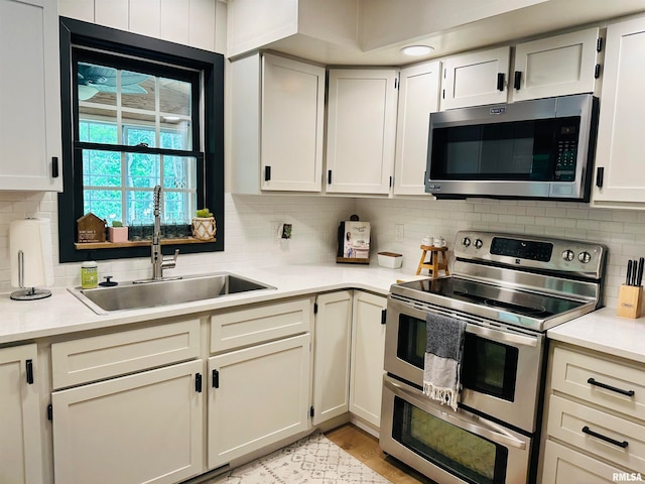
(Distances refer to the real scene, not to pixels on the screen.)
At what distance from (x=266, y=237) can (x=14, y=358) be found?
161 cm

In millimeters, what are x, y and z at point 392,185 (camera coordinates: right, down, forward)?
(426, -346, 2762)

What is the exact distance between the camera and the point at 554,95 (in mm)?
2016

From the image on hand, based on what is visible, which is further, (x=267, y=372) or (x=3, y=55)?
(x=267, y=372)

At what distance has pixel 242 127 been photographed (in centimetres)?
264

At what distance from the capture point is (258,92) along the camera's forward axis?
8.20ft

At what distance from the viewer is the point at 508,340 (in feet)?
6.04

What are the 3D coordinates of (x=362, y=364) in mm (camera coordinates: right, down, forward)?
(230, 707, 2623)

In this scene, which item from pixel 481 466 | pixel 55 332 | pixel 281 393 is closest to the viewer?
pixel 55 332

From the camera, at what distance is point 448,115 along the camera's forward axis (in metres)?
2.35

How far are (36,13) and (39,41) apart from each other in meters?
0.11

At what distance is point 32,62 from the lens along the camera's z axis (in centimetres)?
180

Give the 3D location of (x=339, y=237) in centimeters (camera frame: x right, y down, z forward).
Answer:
(12, -3, 324)

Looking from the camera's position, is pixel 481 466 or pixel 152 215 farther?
pixel 152 215

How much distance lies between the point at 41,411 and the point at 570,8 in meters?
2.54

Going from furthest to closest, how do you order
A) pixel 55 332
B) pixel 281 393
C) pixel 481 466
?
1. pixel 281 393
2. pixel 481 466
3. pixel 55 332

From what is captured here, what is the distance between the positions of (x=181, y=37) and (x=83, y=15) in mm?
497

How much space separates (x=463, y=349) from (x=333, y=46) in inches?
65.4

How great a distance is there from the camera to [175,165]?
2.67m

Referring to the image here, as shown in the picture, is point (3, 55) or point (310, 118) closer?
point (3, 55)

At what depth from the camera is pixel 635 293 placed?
1.96m

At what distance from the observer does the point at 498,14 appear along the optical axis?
6.22 ft

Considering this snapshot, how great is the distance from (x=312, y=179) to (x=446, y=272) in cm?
100
